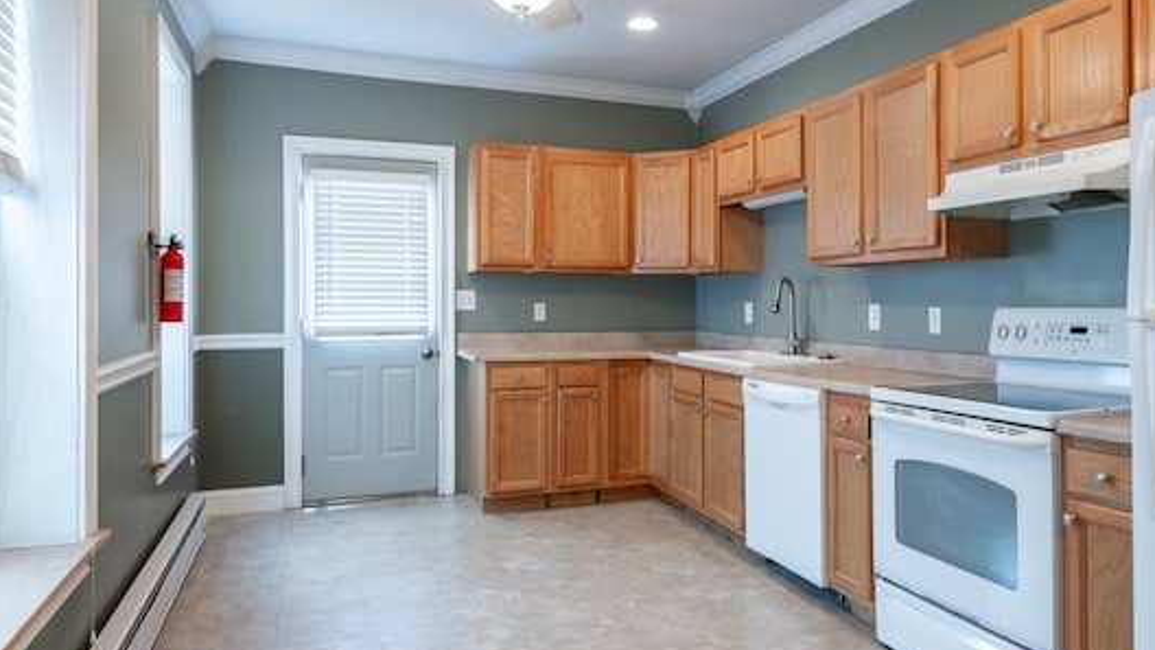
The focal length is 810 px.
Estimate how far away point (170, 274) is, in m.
3.207
